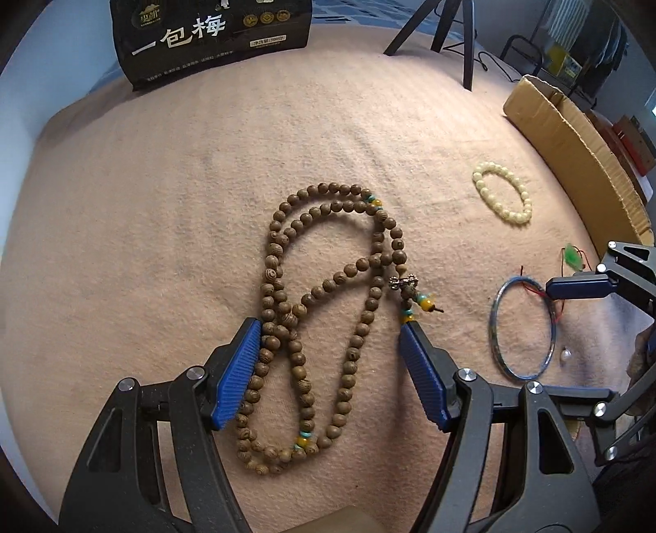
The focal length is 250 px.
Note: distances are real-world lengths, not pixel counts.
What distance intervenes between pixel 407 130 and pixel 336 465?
228mm

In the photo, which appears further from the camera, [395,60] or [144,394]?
[395,60]

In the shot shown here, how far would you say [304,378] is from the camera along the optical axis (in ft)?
0.341

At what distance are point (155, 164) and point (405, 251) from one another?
0.187 meters

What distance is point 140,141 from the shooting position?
158 mm

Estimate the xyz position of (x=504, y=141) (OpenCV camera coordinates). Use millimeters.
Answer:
(181, -122, 194)

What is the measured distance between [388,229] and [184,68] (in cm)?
29.5

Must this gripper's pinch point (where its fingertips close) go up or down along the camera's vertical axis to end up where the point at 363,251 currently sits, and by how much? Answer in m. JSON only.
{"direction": "up", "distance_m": 0.039}

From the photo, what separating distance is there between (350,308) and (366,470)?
85 mm

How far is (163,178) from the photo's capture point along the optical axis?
0.471ft

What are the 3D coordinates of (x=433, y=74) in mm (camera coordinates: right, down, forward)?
(133, -236, 239)

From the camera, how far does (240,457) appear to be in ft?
0.280

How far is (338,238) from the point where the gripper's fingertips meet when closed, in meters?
0.046

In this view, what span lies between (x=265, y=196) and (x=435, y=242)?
104 mm

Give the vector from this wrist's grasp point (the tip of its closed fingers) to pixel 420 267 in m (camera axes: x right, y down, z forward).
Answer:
(0.050, -0.030, 0.002)

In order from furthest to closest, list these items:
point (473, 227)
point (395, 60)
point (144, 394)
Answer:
point (395, 60), point (473, 227), point (144, 394)

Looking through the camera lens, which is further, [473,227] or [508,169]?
[508,169]

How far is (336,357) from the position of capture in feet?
0.367

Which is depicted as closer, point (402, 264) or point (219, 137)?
point (402, 264)

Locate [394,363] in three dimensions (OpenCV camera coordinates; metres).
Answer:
(0.032, 0.051, 0.112)

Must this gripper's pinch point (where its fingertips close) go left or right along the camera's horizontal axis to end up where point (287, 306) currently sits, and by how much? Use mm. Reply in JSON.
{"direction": "left", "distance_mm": 19}

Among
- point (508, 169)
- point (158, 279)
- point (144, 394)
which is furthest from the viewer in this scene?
point (508, 169)

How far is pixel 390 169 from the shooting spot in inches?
6.21

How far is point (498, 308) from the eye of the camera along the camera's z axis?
0.413ft

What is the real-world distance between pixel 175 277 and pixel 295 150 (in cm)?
11.1

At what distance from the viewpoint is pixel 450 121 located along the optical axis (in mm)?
192

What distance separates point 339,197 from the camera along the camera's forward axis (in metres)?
0.145
